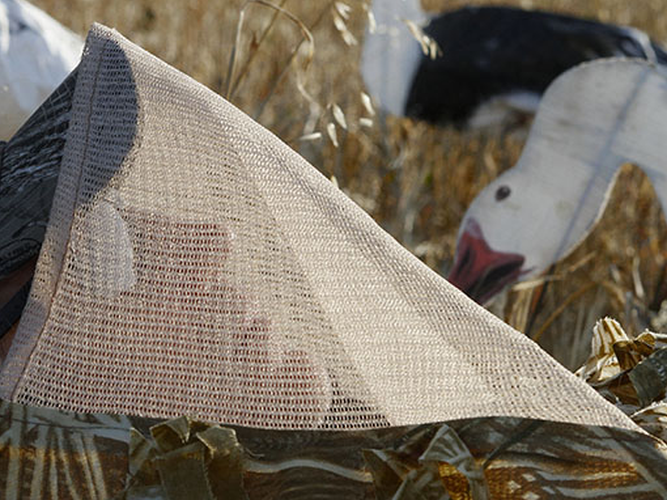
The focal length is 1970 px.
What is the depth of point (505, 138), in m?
2.258
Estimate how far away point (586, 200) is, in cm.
161.3
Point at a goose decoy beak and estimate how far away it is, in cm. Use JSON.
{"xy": [483, 266], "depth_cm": 162.5}
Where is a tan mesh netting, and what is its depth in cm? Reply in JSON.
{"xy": [243, 283], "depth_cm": 108.1}
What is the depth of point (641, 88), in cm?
158.3
